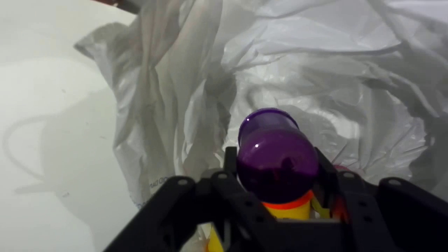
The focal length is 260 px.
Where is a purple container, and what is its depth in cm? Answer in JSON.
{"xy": [277, 165], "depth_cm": 13.8}
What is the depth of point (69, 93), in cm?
27.3
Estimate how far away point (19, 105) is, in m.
0.289
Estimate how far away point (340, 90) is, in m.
0.219
